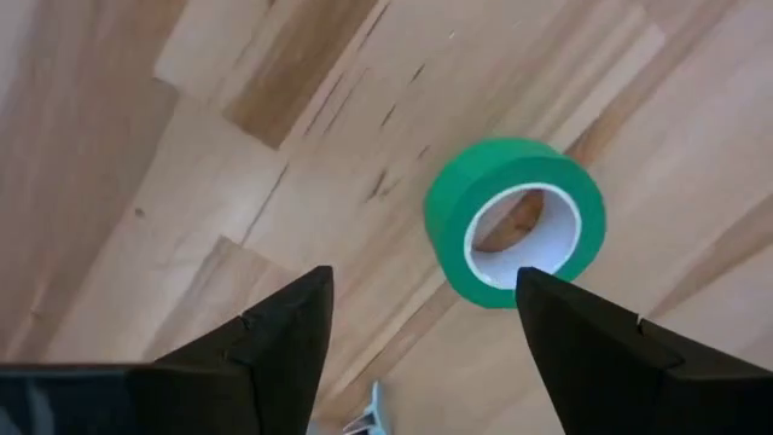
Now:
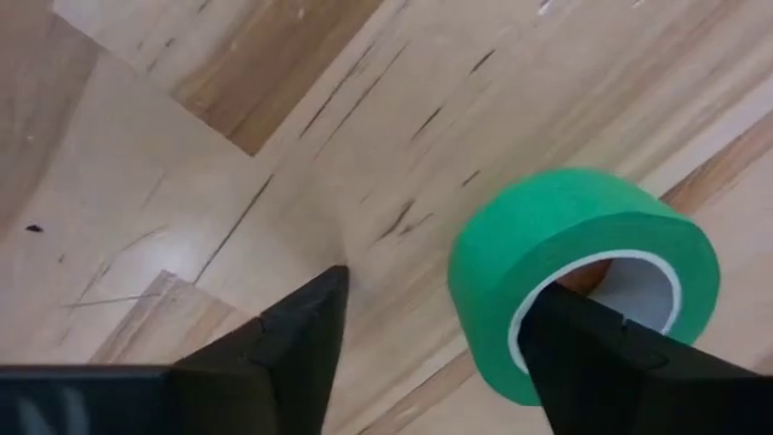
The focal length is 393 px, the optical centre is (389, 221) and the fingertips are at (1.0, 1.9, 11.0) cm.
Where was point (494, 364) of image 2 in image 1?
[458, 275]
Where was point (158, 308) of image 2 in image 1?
[219, 264]
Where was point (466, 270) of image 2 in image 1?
[432, 216]
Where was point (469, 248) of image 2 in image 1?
[432, 202]
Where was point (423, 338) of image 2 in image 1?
[409, 275]
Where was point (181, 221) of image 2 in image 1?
[231, 200]
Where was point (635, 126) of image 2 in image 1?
[534, 104]
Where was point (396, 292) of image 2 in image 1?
[383, 240]
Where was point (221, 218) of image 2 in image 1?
[258, 195]
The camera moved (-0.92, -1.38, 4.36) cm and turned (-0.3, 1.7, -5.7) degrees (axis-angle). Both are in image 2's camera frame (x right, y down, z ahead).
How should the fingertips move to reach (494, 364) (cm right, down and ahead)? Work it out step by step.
Match in image 1: (458, 275)
Lens distortion: small
With the camera's turn undone = (458, 275) rotated by (0.3, -1.7, 5.7) degrees = (440, 279)
Shift in y = 279 - 364 = -85 px
Pixels from centre = 279 - 221 = 58 px
Depth = (focal length * move down - pixels from centre * move ahead) / shift = (393 * (-1.38) - 58 * 4.36) / (-85) = (-542.34 - 252.88) / (-85) = -795.22 / (-85) = 9.4 cm
Right of the camera = (x - centre x) * depth / focal length = (494 - 389) * 9.4 / 393 = 2.5 cm
Down from the camera = (y - centre y) * depth / focal length = (364 - 221) * 9.4 / 393 = 3.4 cm
From the fingertips = (right, down, depth) - fingertips = (2.5, 3.4, 9.4) - (1.0, 1.9, 11.0) = (1.5, 1.5, -1.6) cm
Would the fingertips close on that exact spot? yes
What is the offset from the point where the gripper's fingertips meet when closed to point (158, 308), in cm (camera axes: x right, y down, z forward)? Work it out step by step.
Match in image 1: (219, 264)
Lens distortion: small
With the camera's turn undone = (219, 264) rotated by (0.3, -1.7, 5.7) degrees = (202, 245)
Shift in y = 245 - 308 = -63 px
Pixels from centre = 245 - 221 = 24 px
Depth = (focal length * move down - pixels from centre * move ahead) / shift = (393 * (-1.38) - 24 * 4.36) / (-63) = (-542.34 - 104.64) / (-63) = -646.98 / (-63) = 10.3 cm
Right of the camera = (x - centre x) * depth / focal length = (158 - 389) * 10.3 / 393 = -6.1 cm
Down from the camera = (y - centre y) * depth / focal length = (308 - 221) * 10.3 / 393 = 2.3 cm
From the fingertips = (right, down, depth) - fingertips = (-6.1, 2.3, 10.3) - (1.0, 1.9, 11.0) = (-7.1, 0.4, -0.7) cm
Would the fingertips close on that exact spot? no
